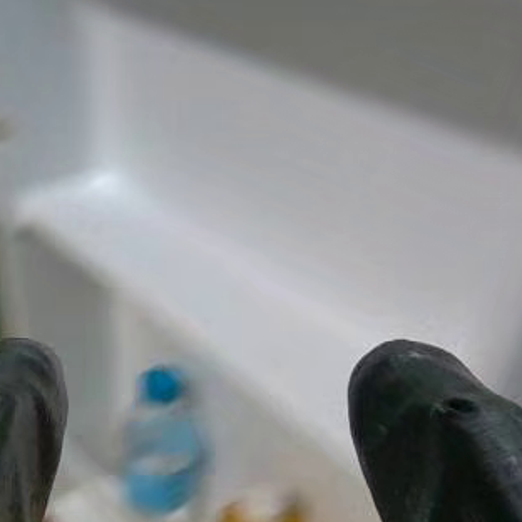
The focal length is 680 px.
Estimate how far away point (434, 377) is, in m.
0.083
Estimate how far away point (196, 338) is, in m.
0.356
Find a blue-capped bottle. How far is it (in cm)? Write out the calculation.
Position in the image: (174, 474)
Endpoints: (126, 460), (205, 463)
Apparent size = √((205 − 126)² + (463 − 460)²) = 79 px
True size ≈ 6.1 cm
Distance = focal length × true size / apparent size = 680 × 6.1 / 79 = 52.5 cm
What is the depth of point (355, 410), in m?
0.100
